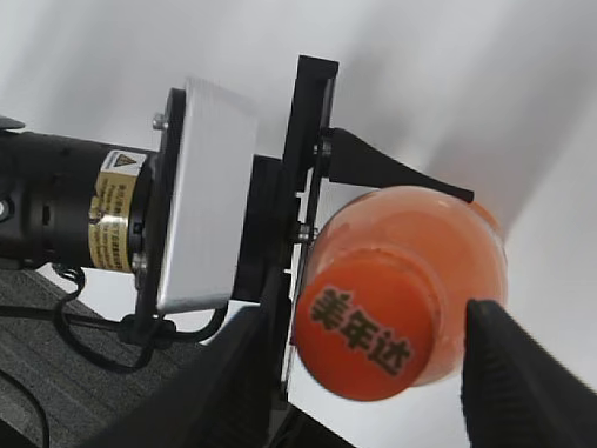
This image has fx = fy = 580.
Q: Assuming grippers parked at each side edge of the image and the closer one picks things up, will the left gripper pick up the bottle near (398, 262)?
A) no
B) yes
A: A
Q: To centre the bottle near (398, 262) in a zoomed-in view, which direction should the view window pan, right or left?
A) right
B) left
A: A
